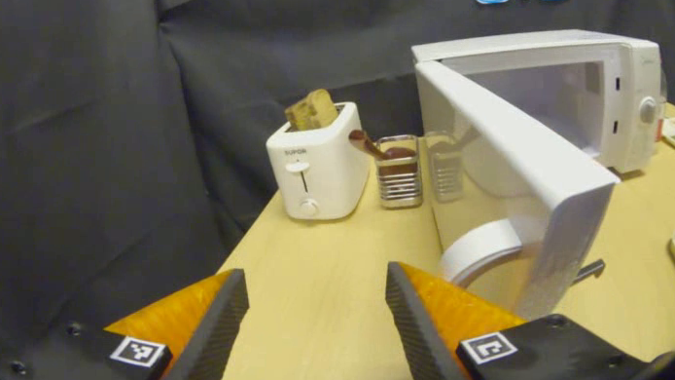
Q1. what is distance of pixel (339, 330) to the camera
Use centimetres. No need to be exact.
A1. 34 centimetres

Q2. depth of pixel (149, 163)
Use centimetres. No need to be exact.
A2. 69 centimetres

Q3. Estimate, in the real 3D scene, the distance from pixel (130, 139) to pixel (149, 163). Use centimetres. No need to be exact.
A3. 9 centimetres

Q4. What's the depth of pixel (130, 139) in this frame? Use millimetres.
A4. 632 millimetres

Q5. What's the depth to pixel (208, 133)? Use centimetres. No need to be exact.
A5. 85 centimetres

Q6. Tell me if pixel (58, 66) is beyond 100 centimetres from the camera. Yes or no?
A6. No

